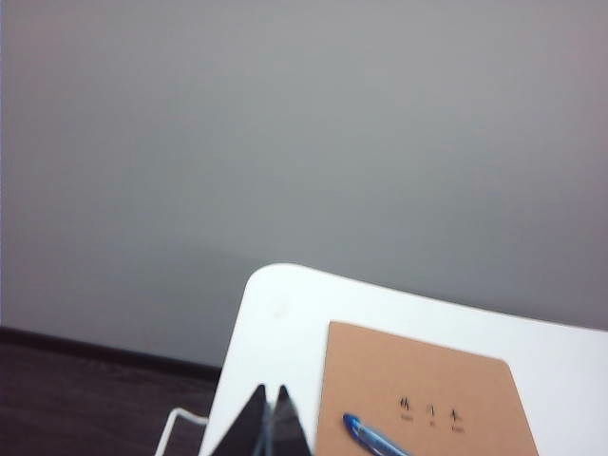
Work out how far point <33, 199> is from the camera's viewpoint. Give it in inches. 34.5
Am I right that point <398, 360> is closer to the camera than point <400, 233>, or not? yep
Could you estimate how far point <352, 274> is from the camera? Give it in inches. 36.3
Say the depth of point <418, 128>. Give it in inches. 29.3
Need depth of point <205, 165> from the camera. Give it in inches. 31.8
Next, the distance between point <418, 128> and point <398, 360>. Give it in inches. 18.3
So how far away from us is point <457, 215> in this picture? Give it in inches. 32.6
